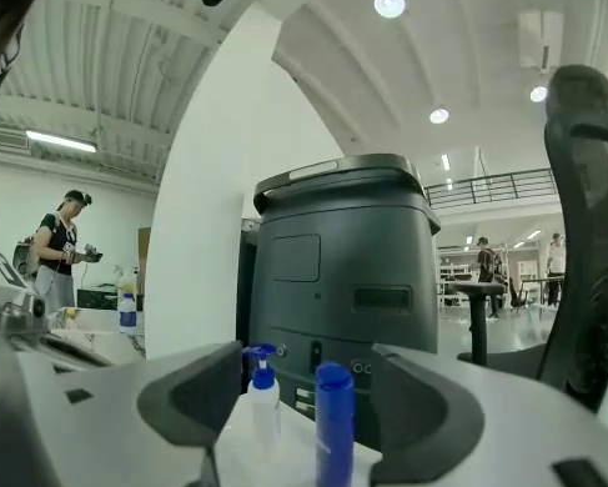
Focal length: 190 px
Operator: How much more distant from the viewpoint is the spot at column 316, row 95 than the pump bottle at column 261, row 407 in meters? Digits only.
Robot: 4.1
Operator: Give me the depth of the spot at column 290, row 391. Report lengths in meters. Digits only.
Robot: 0.4
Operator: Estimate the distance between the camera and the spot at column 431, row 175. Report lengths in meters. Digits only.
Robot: 4.8
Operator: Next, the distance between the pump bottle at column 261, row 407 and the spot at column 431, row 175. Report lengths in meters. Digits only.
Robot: 6.4
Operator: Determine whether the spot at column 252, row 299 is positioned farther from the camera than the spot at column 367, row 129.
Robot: nope
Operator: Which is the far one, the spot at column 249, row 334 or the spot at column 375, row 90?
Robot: spot at column 375, row 90
